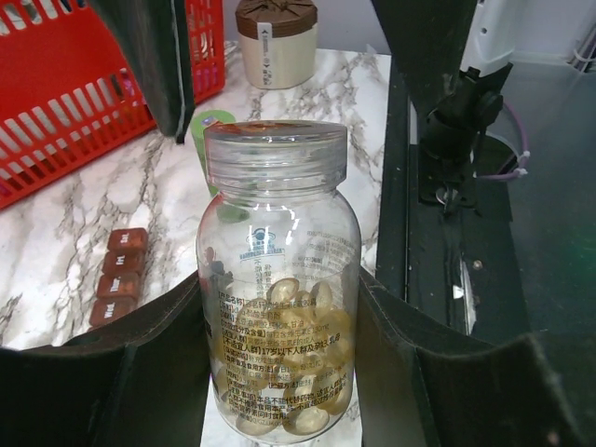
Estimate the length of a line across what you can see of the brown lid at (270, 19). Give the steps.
True span ~ 12.0 cm
Opposite edges: (237, 19), (317, 19)
Span in pixels = 317 - 237 = 80 px
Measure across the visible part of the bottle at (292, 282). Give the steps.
True span ~ 4.6 cm
Opposite edges: (200, 282), (358, 282)
Span in pixels = 358 - 200 = 158 px
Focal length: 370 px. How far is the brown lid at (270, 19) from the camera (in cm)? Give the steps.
Distance from the camera = focal length * true span / span in pixels = 370 * 12.0 / 80 = 55.5 cm
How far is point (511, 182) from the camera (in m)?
0.481
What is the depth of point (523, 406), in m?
0.037
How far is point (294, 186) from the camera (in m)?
0.088
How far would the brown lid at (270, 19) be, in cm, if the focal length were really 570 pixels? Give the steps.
Distance from the camera = focal length * true span / span in pixels = 570 * 12.0 / 80 = 85.5 cm
